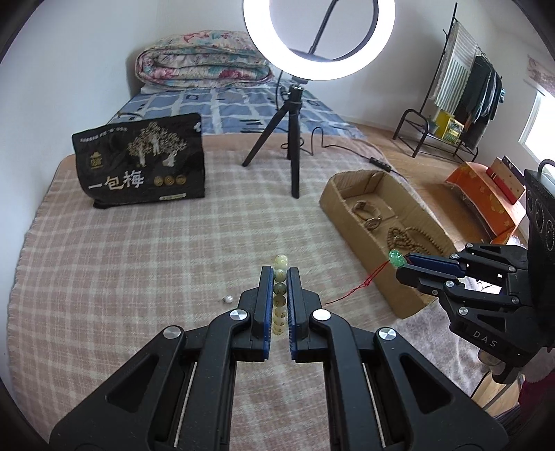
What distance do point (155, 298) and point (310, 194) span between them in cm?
32.6

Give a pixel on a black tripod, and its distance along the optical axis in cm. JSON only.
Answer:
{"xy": [293, 152], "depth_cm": 37.4}

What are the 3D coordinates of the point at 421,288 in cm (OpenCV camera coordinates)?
(11.0, 5.3, 13.0)

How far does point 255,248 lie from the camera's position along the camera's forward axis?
1.004ft

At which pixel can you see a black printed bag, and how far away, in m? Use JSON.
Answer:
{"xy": [139, 163], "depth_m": 0.281}

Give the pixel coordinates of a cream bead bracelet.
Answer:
(280, 267)

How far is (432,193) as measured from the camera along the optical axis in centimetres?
122.5

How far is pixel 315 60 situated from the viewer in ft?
0.856

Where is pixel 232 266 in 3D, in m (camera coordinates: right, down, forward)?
(-0.061, 0.064, 0.280)

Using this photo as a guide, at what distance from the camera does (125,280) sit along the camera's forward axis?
227 millimetres

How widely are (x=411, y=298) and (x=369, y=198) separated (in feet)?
0.825

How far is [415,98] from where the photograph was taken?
165.2 centimetres

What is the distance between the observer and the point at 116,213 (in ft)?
0.969

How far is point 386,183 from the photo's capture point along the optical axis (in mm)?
413

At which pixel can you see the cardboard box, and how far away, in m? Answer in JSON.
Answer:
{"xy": [350, 225], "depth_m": 0.309}

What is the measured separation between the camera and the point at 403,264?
155mm

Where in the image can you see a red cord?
[368, 279]

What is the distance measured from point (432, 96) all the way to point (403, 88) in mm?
372

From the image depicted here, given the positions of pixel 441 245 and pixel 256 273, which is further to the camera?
pixel 441 245

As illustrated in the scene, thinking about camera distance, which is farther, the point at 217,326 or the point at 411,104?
the point at 411,104

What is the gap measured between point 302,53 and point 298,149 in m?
0.172

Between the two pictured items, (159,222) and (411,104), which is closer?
(159,222)
